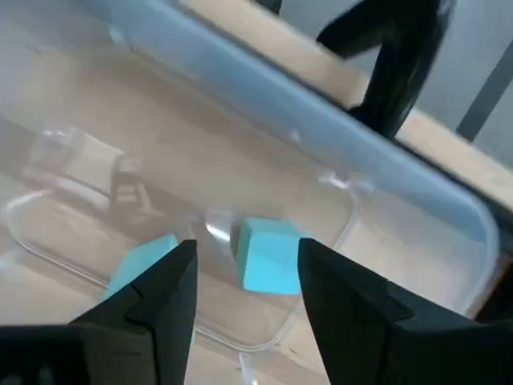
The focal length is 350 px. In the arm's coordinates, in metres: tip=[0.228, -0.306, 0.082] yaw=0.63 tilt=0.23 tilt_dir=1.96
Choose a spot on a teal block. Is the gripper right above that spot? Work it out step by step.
Teal block: pixel (270, 236)
Going straight down, the gripper lands at: (229, 205)
Error right in the image ≈ 0.018 m
Error up in the image ≈ -0.009 m
Image right, in the arm's axes = (cos(yaw), sin(yaw)) = (cos(0.63), sin(0.63)) = (0.808, 0.589)
Image up, in the arm's axes = (-sin(yaw), cos(yaw)) = (-0.589, 0.808)
Move = error right × image right + error up × image up = 0.018 × (0.808, 0.589) + (-0.009) × (-0.589, 0.808) = (0.020, 0.003) m
New position = tip + move = (0.228, -0.306) + (0.020, 0.003) = (0.248, -0.303) m
Distance to move = √(0.020² + 0.003²) = 0.02022 m
Lined up (within 0.02 m)? 0.02022 ≥ 0.02, so no
